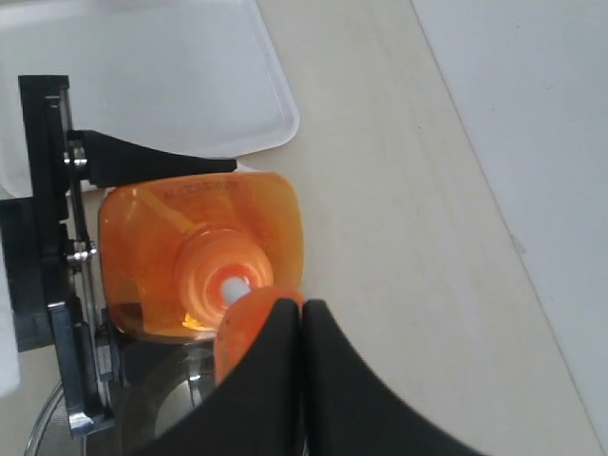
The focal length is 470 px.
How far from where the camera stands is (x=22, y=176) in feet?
1.278

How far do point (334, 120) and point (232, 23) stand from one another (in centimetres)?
14.7

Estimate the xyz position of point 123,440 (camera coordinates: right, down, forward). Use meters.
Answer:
(-0.114, 0.148, 0.301)

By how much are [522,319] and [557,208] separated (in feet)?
0.368

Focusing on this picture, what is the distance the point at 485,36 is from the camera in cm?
47.1

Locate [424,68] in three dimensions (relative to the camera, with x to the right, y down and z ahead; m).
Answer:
(0.139, -0.158, 0.538)

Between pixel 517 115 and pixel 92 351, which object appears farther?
pixel 517 115

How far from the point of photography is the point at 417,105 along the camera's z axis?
517 mm

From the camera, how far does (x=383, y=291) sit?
1.408 feet

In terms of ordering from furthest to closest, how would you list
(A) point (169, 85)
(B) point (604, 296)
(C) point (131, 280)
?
1. (A) point (169, 85)
2. (B) point (604, 296)
3. (C) point (131, 280)

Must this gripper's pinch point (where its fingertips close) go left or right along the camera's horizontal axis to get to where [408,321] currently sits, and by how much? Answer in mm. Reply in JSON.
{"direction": "right", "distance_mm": 96}

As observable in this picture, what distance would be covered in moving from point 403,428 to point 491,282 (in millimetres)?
433

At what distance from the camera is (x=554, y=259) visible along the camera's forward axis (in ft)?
1.442

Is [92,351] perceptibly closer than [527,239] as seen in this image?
Yes

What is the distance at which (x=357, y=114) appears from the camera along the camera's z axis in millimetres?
493

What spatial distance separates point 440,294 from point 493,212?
0.115 meters

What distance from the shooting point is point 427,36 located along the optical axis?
1.824 feet

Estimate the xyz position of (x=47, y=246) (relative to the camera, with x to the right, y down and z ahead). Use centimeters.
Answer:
(-9.3, 1.4, 17.3)

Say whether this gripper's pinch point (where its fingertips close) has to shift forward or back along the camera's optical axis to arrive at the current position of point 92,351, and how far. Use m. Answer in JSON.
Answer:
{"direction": "forward", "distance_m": 0.062}

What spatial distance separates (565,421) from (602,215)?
0.632 ft

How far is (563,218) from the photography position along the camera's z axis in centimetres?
42.2

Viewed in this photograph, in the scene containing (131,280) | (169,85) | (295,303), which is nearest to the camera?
(295,303)

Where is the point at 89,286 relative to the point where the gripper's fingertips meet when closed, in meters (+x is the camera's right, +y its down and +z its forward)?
(-0.083, -0.001, 0.065)

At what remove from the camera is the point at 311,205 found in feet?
1.451

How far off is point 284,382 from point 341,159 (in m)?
0.399

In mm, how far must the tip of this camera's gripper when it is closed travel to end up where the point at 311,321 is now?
20

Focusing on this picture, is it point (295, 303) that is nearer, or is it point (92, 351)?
point (295, 303)
